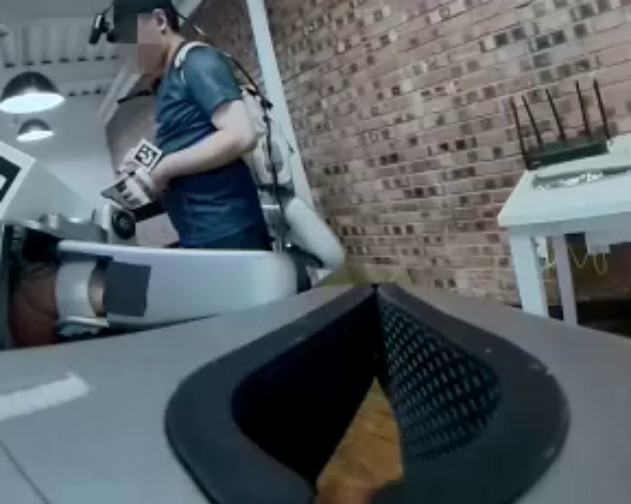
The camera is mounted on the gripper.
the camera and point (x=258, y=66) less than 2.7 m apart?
yes
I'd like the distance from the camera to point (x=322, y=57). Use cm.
150.6 cm
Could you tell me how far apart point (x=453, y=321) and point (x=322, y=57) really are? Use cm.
173.9 cm
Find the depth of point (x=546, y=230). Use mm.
607 mm
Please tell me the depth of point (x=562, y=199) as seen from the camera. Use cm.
57.6 cm
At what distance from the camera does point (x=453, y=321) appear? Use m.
0.091 m
